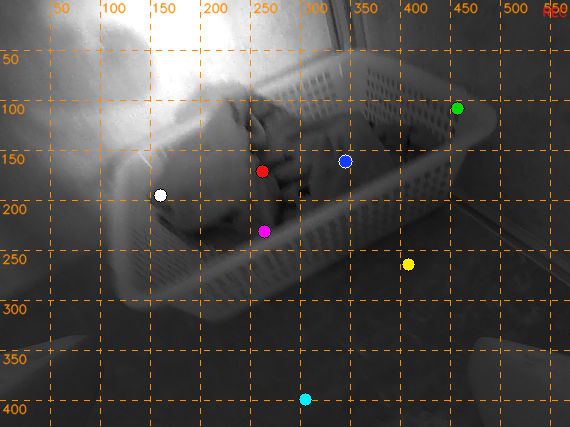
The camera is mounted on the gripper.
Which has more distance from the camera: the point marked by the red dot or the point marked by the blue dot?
point marked by the red dot
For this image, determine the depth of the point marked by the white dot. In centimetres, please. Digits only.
41.4
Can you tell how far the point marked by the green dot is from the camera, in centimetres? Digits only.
33.4
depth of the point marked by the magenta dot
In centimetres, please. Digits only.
38.9
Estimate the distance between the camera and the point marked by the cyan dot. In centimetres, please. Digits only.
29.3
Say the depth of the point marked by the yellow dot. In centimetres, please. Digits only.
35.0
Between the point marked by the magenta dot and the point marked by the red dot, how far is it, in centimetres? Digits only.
6.9
